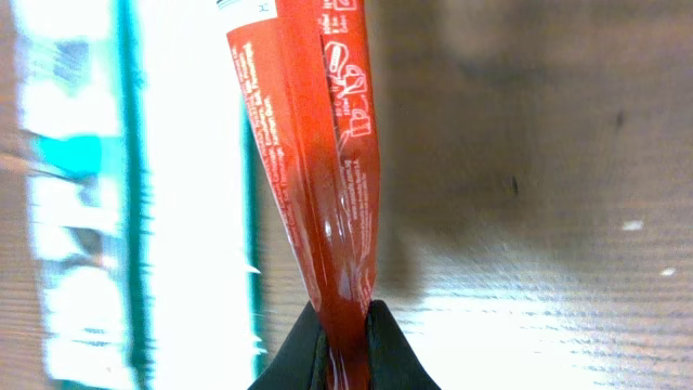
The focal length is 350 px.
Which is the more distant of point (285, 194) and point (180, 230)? Point (180, 230)
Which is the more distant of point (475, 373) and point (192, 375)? Point (192, 375)
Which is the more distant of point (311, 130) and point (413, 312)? Point (413, 312)
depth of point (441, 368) 138 millimetres
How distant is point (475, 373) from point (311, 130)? 117 millimetres
